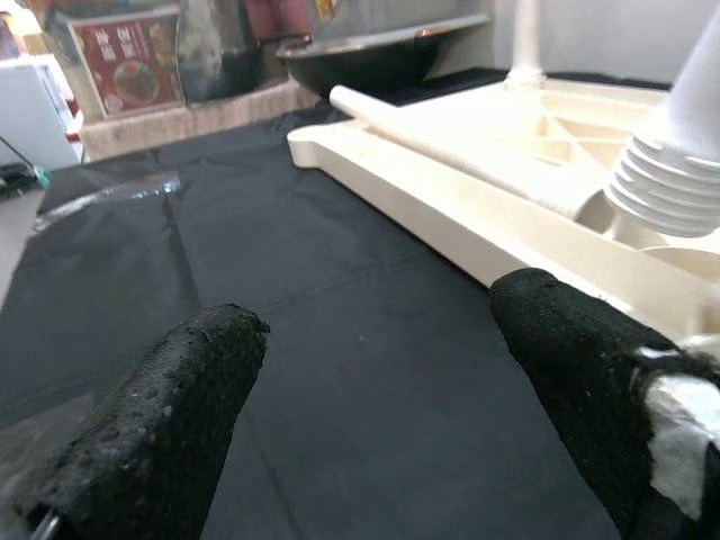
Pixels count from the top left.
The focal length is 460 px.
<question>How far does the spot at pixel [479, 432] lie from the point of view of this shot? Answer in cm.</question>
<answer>21 cm.</answer>
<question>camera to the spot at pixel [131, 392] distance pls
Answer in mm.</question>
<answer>65 mm, roughly.</answer>
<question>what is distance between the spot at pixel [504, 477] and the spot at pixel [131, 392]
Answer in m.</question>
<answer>Close to 0.17 m.</answer>
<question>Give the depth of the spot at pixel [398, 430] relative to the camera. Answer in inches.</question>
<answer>Approximately 8 in.</answer>
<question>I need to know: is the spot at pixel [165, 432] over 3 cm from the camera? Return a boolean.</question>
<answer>True</answer>
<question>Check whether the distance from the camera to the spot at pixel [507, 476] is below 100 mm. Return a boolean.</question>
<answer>False</answer>
